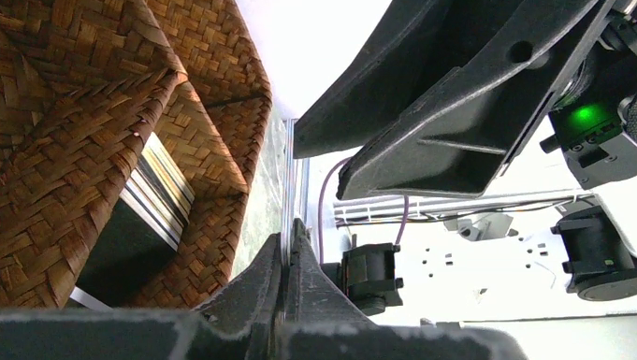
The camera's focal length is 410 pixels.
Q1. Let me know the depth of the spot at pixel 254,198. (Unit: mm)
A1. Looks like 481 millimetres.

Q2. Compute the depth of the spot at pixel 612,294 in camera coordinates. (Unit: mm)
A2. It's 440 millimetres away.

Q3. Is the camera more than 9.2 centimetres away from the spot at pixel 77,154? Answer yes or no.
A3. Yes.

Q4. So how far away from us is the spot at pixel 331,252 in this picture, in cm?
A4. It's 83.5 centimetres away.

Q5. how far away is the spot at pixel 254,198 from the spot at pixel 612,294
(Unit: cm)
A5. About 41.2 centimetres.

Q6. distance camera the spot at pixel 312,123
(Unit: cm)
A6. Its depth is about 15.5 centimetres.

